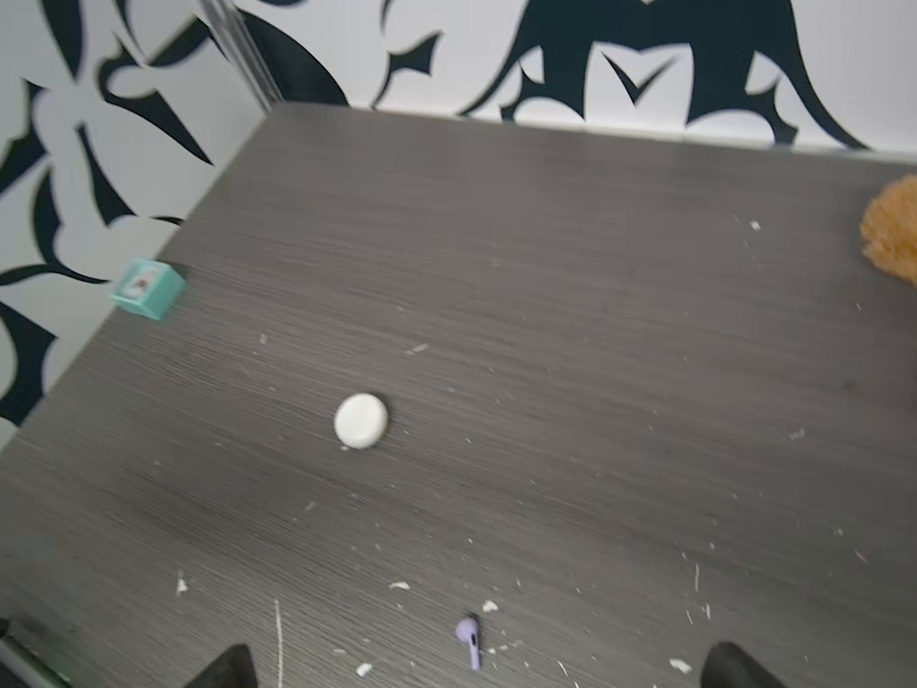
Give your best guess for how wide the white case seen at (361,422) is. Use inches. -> 2.1 in.
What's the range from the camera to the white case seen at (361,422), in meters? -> 0.423 m.
